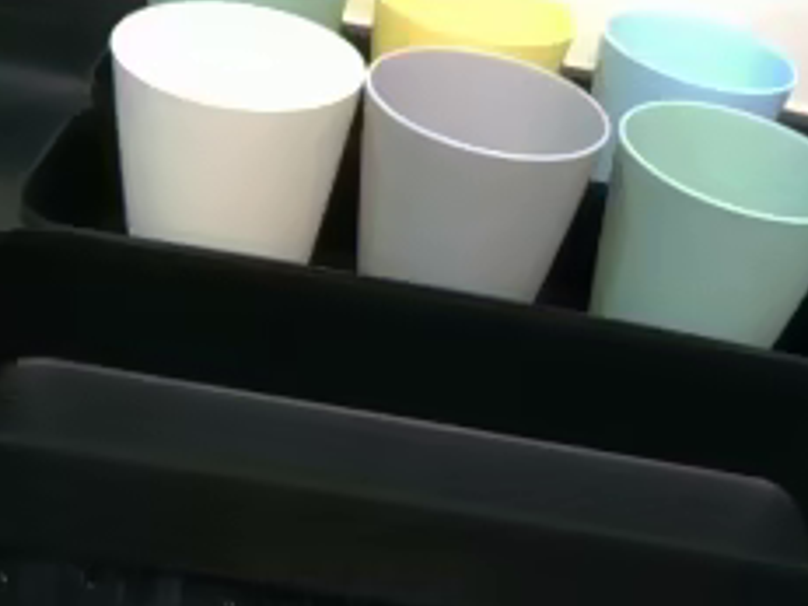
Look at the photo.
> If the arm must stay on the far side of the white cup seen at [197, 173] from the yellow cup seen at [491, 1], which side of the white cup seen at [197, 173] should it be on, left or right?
left
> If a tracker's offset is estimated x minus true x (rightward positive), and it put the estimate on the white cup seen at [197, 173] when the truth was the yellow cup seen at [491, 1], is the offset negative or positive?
negative
